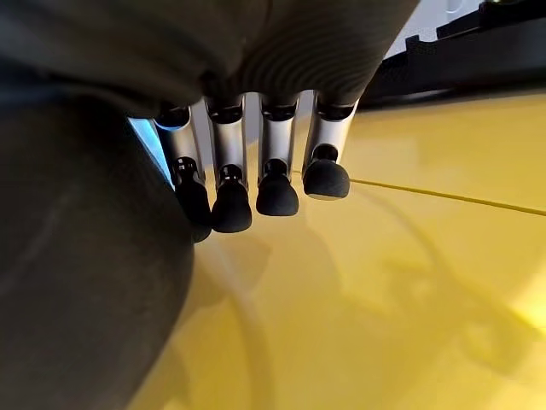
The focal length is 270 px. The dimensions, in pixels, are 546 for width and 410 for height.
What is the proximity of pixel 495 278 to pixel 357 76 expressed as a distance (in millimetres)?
153

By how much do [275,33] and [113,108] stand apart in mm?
40

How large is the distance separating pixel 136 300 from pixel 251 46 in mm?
66

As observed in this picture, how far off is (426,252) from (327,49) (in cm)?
17.1

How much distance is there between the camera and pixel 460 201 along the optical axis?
21.1 centimetres

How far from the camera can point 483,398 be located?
0.386 feet

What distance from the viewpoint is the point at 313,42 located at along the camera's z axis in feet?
0.21

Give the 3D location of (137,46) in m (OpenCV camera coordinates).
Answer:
(-0.023, -0.032, 0.051)

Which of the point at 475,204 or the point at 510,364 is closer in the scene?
the point at 510,364

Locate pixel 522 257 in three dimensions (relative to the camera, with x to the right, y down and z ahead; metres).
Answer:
(0.154, 0.023, 0.157)

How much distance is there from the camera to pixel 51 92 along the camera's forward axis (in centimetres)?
5.4

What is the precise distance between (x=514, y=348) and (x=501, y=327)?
1.2 cm

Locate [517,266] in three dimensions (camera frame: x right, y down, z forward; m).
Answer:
(0.149, 0.028, 0.155)

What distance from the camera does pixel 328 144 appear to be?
0.389 ft

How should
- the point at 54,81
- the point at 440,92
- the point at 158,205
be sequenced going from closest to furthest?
the point at 54,81 → the point at 158,205 → the point at 440,92

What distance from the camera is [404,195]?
0.805ft

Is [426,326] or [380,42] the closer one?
[380,42]

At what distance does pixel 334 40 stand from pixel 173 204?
0.06 meters

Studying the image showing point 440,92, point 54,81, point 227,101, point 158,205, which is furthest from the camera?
point 440,92

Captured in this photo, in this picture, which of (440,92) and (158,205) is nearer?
(158,205)

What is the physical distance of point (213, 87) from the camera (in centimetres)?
7.4

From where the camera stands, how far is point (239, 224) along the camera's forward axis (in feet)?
0.41

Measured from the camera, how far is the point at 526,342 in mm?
126
